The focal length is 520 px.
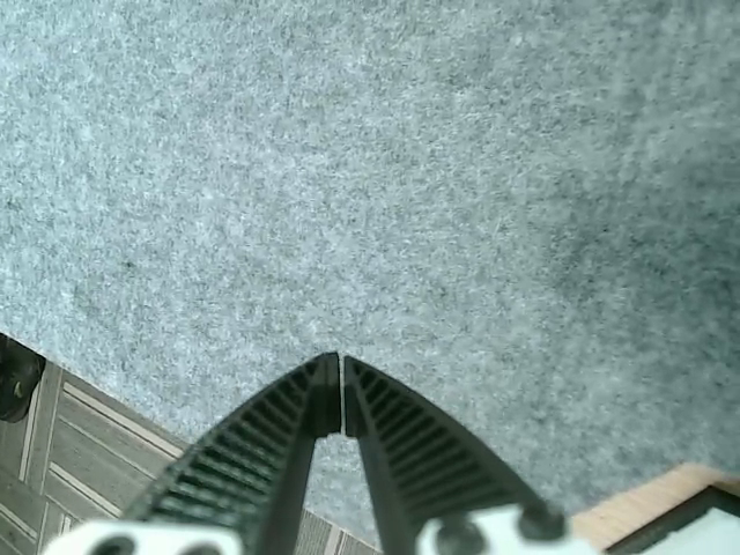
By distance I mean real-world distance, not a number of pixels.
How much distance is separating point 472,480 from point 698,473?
0.453ft

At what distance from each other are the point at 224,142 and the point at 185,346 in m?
0.106

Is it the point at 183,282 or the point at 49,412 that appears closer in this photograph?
the point at 183,282

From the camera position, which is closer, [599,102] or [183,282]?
[599,102]

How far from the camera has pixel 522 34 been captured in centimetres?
19.3

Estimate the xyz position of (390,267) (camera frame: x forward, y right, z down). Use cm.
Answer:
(22.2, 0.9, -0.5)

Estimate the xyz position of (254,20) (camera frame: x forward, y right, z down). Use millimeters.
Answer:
(243, -52, -120)

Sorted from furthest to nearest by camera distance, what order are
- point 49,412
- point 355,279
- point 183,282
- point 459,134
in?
point 49,412
point 183,282
point 355,279
point 459,134

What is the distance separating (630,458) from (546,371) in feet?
0.130

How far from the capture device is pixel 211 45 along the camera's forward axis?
0.255 metres

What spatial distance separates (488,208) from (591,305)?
0.170ft

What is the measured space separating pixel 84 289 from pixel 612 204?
27.8 centimetres

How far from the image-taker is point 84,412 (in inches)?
50.32

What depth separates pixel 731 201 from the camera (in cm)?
16.9

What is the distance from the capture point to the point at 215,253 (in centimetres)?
26.2

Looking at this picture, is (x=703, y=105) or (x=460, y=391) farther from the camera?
(x=460, y=391)

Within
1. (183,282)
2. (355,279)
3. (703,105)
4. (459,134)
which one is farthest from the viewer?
(183,282)

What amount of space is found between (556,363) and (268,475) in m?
0.138

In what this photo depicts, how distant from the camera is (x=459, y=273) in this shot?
0.686ft

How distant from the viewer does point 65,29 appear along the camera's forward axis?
298mm

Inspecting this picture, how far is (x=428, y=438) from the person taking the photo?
3.88 inches

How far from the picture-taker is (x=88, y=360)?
0.304 meters

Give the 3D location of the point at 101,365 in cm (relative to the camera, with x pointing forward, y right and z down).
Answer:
(30.0, -15.3, 5.0)
